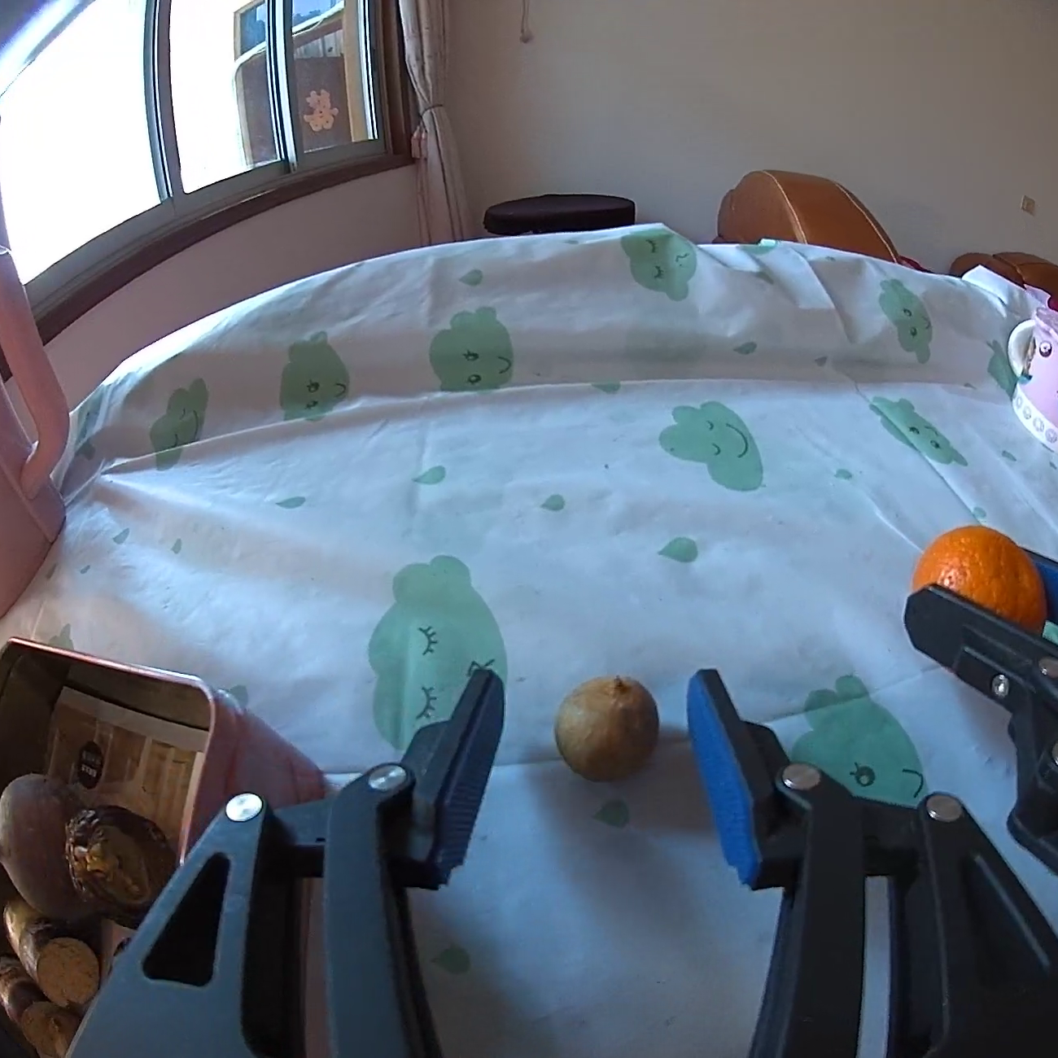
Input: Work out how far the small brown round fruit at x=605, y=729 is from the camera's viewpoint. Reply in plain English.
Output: I'd estimate 104 millimetres.
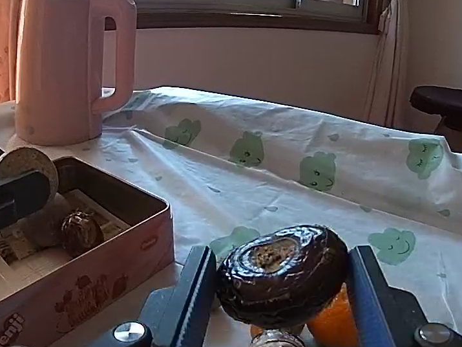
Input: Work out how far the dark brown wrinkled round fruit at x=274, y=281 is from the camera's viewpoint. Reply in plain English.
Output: I'd estimate 105 millimetres.
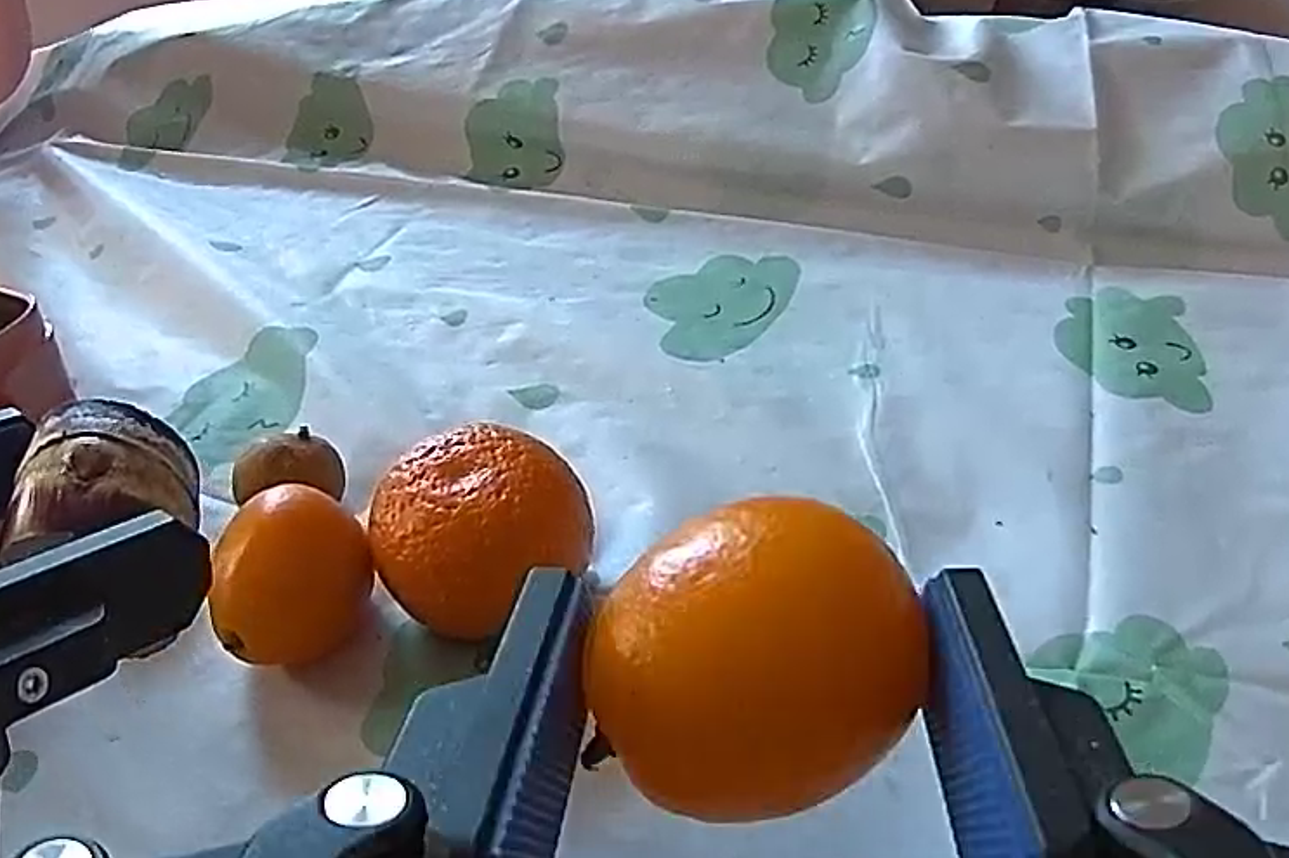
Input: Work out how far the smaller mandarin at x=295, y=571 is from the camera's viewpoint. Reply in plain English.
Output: I'd estimate 191 millimetres.
